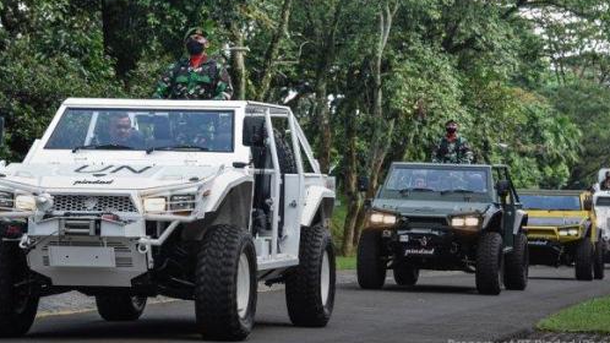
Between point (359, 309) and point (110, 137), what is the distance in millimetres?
5243

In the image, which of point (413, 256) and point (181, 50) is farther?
point (181, 50)

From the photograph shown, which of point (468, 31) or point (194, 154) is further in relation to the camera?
point (468, 31)

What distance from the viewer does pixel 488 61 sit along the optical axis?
43.2 m

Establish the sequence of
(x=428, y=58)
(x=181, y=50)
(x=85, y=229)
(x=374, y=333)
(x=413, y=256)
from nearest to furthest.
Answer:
(x=85, y=229) < (x=374, y=333) < (x=413, y=256) < (x=181, y=50) < (x=428, y=58)

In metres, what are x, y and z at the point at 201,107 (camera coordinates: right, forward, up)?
(-0.92, 14.91, 0.57)

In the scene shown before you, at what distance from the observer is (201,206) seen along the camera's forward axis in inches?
521

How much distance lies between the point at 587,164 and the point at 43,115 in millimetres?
42149

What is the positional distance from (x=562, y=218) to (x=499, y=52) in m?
11.3

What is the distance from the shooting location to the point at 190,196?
13.2 metres

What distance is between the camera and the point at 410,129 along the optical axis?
140 ft

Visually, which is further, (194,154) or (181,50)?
(181,50)

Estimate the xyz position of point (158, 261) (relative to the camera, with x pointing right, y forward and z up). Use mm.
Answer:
(-1165, 13389, -717)

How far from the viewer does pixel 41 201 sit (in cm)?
1303

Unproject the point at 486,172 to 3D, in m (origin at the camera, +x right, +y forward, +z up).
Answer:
(2.61, 24.16, -0.01)

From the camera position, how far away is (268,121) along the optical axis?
1535cm

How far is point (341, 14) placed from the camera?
39.7 metres

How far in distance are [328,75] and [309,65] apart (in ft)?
2.12

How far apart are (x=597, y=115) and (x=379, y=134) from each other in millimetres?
27954

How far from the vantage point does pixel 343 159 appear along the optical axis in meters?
44.5

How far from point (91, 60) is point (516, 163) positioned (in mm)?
22264

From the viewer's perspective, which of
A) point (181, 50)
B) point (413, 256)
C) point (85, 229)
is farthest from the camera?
point (181, 50)

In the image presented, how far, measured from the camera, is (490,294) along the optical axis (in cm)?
2337
